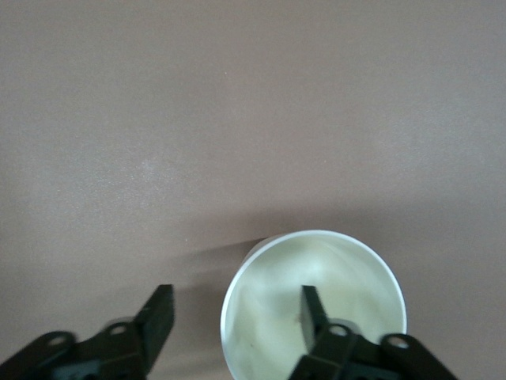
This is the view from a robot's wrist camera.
1. Break down the path from the hand to the cup near (359, 290) into its three gripper-frame parts. In metres, please. Digits only. Count left and down and forward as positive.
[-0.07, -0.01, 0.00]
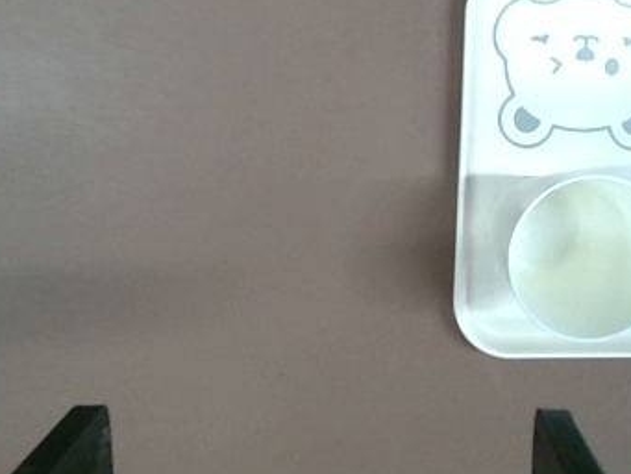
2. Break down the path from the hand to the cup near (593, 241) into its three gripper-frame parts. In metres, please. Digits only. Count left and down and forward as positive.
[-0.14, 0.00, 0.24]
